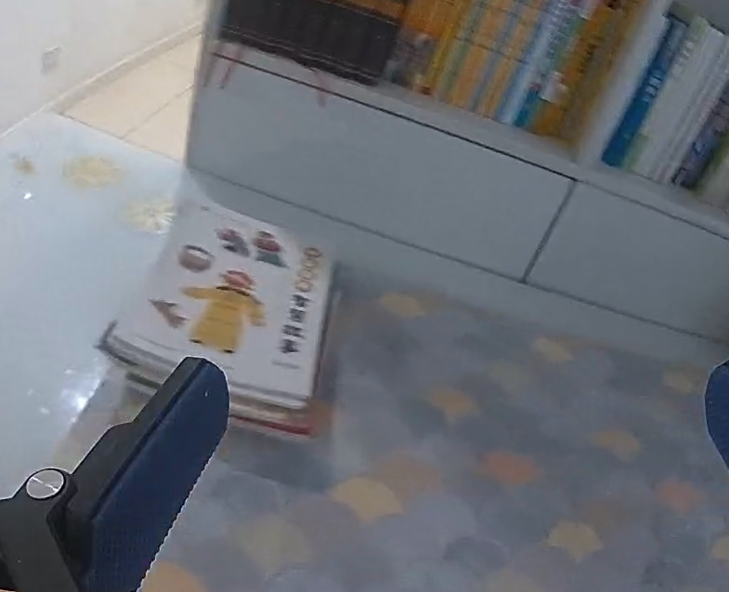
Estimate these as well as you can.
- From the viewpoint of this shot, is point (212, 412) under 20 centimetres away?
- yes
- How far away from the viewer does point (676, 580) sit in centimeters? No need to be exact. Tell me briefly.
- Along the camera's viewing axis, point (676, 580) is 42 centimetres out.
- Tell which is farther away: point (35, 66) or point (321, 514). Tell me briefly.
- Measured from the camera, the farther of point (35, 66) and point (321, 514) is point (35, 66).
